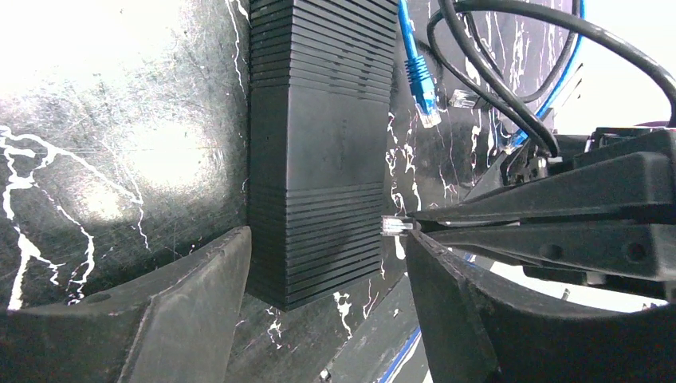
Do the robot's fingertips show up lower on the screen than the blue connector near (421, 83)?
yes

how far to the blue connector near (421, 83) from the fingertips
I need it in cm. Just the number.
11.9

